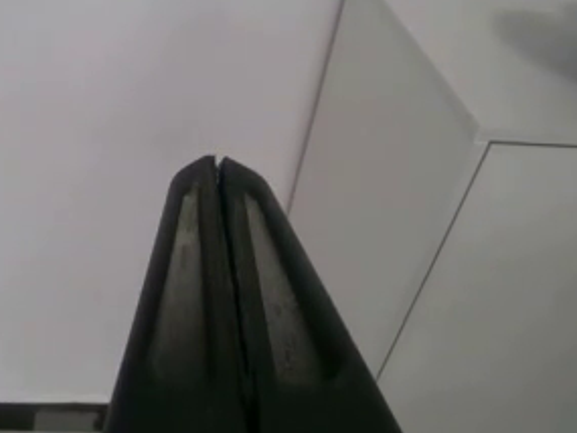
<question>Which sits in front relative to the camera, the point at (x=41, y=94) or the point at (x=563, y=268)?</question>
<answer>point at (x=563, y=268)</answer>
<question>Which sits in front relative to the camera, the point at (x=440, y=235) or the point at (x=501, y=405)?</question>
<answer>point at (x=440, y=235)</answer>
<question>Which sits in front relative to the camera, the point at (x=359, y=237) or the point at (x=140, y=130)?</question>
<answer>point at (x=359, y=237)</answer>
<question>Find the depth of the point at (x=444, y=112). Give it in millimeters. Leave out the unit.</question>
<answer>289</answer>
